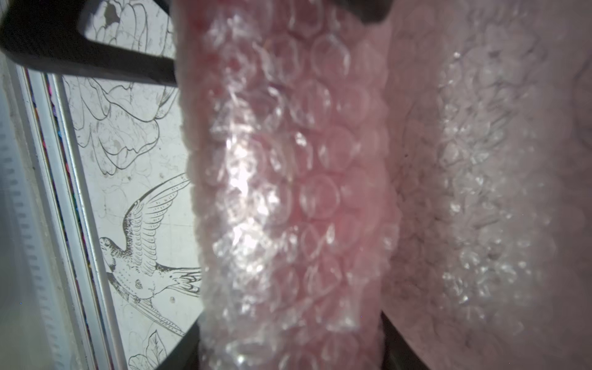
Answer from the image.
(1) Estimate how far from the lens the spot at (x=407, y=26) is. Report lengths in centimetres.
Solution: 8.2 cm from the camera.
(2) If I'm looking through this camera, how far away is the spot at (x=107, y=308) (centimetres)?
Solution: About 19.7 cm from the camera.
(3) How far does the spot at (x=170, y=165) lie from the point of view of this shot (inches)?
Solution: Roughly 5.5 in from the viewpoint.
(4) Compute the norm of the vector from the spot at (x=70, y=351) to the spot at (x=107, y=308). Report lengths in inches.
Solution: The distance is about 4.3 in.
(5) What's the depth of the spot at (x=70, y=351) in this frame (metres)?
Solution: The camera is 0.237 m from the spot at (x=70, y=351).
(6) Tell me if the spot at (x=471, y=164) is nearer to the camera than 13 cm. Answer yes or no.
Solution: Yes.
